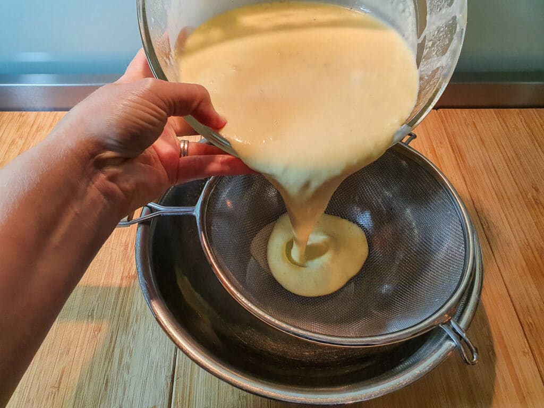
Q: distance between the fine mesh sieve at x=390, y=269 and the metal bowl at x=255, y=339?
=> Approximately 134 mm.
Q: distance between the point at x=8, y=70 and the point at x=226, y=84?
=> Approximately 375 mm.
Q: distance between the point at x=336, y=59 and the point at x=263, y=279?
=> Approximately 190 mm.
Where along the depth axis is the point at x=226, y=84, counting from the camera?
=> Approximately 342 mm.
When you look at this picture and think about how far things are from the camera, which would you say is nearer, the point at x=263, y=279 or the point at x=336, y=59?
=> The point at x=336, y=59.
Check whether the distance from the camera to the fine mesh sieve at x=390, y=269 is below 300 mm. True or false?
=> False.
